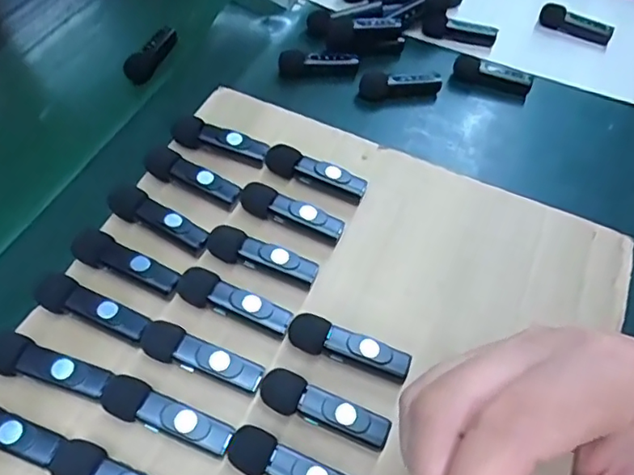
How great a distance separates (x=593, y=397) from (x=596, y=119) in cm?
34.6

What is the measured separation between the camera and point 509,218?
350mm

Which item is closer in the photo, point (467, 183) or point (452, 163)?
point (467, 183)

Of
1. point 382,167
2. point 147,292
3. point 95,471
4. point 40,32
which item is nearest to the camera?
point 95,471

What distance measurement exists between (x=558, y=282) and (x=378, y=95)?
0.664ft

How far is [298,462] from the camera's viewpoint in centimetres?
25.2

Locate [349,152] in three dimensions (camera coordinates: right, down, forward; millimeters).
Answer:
(22, -58, 376)

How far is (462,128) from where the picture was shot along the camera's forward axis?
0.427 meters

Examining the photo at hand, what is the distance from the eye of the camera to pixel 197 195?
340 millimetres

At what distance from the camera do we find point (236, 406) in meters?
0.277

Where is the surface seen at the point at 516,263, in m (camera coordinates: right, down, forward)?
(0.121, 0.016, 0.335)

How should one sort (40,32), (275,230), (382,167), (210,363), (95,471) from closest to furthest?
(95,471)
(210,363)
(275,230)
(382,167)
(40,32)

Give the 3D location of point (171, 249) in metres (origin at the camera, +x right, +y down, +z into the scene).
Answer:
(-0.085, 0.007, 0.322)

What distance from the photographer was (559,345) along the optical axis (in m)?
0.166

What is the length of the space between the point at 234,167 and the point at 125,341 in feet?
0.431

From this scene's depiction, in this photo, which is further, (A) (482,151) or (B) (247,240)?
(A) (482,151)

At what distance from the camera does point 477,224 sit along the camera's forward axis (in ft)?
1.132

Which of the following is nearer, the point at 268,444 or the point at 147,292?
the point at 268,444

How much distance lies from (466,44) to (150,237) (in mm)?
323

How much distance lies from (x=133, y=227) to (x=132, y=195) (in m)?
0.019

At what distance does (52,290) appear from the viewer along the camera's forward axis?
289 mm

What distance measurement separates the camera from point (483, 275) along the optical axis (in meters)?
0.329

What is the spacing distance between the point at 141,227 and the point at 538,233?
24.2cm
